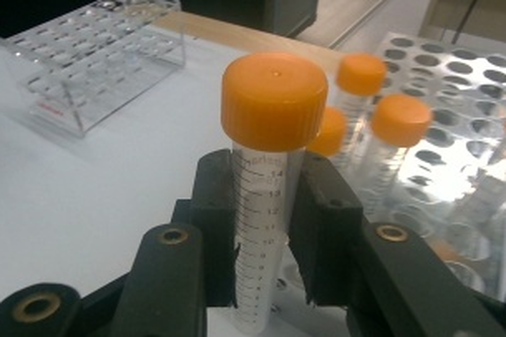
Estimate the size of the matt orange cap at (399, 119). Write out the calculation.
Real span ≈ 1.9 cm
Endpoints: (377, 108), (425, 132)
Span in the image = √((425 − 377)² + (132 − 108)²) = 54 px
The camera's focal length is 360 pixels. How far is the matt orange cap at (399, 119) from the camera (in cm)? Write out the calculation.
Distance from the camera = focal length × real span / span in the image = 360 × 1.9 / 54 = 12.7 cm
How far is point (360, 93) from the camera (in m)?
0.16
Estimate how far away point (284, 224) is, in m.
0.09
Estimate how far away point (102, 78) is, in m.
0.33
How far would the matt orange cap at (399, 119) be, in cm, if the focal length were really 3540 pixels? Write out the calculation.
Distance from the camera = focal length × real span / span in the image = 3540 × 1.9 / 54 = 124.6 cm
